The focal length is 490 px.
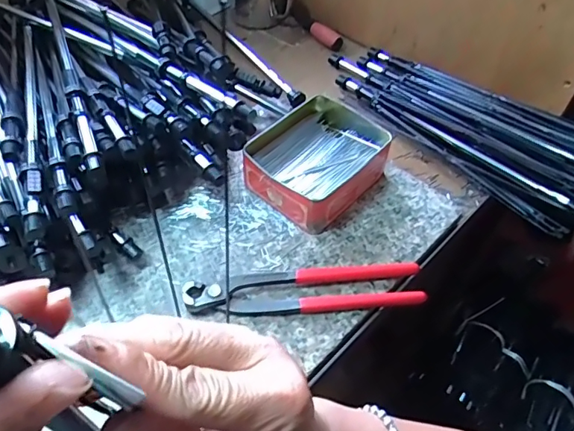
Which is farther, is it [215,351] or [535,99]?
[535,99]

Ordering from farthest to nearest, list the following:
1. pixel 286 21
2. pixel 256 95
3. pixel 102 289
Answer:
pixel 286 21 > pixel 256 95 > pixel 102 289

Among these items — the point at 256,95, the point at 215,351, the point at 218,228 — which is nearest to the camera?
the point at 215,351

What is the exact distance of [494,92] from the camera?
58.3 cm

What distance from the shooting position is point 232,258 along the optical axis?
442 mm

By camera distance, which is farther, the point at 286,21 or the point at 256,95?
the point at 286,21

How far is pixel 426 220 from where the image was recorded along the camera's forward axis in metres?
0.472

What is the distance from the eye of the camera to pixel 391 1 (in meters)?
0.617

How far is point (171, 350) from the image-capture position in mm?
169

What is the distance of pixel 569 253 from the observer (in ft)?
4.164

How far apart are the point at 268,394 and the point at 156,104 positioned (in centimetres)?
32.3

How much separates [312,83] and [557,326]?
0.815m

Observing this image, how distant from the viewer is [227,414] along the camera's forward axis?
16.7cm

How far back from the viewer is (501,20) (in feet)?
1.754

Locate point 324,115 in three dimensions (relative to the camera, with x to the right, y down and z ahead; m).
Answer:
(0.040, -0.106, 0.521)

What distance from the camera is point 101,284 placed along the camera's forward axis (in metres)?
0.421

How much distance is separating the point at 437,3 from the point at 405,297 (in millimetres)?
367

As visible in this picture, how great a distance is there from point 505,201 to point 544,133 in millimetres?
89

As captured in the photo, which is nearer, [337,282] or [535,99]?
[337,282]

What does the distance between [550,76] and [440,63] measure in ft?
0.454

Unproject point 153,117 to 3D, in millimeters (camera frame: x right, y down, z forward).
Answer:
(-113, -83, 417)

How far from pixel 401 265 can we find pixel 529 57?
288 millimetres

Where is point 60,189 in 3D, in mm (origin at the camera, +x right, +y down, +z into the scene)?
(-165, -19, 358)
